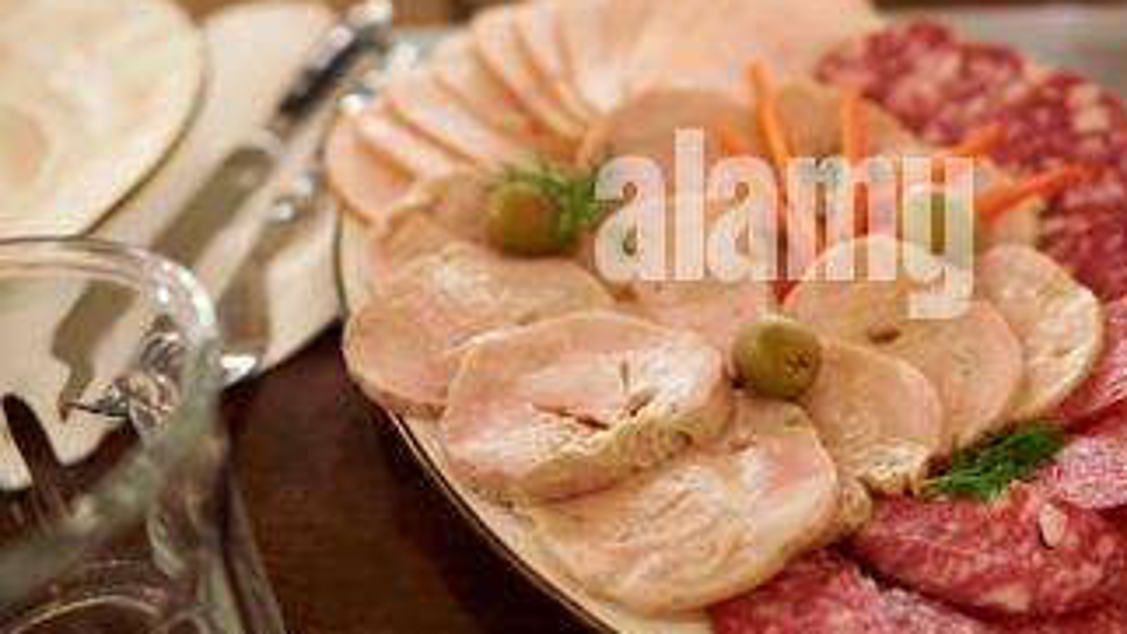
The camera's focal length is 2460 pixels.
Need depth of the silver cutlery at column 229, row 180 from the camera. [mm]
786 millimetres

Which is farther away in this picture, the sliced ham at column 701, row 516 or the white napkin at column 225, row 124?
The white napkin

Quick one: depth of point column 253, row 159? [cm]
79.7 centimetres

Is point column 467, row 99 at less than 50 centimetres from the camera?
No

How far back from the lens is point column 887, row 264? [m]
0.672 metres

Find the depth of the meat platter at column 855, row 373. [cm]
64.8 centimetres

